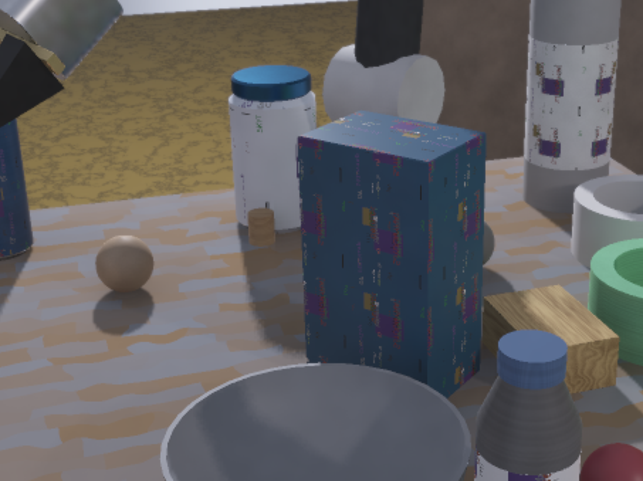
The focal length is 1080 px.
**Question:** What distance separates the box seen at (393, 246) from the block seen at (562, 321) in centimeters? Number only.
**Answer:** 13.6

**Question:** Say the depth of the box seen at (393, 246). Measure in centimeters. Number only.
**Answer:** 62.3

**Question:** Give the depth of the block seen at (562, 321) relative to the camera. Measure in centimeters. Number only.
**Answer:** 68.4

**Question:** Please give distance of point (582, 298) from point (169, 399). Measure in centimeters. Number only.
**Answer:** 31.1

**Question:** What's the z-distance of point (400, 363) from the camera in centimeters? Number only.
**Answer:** 65.0

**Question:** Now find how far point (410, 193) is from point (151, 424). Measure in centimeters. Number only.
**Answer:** 21.0

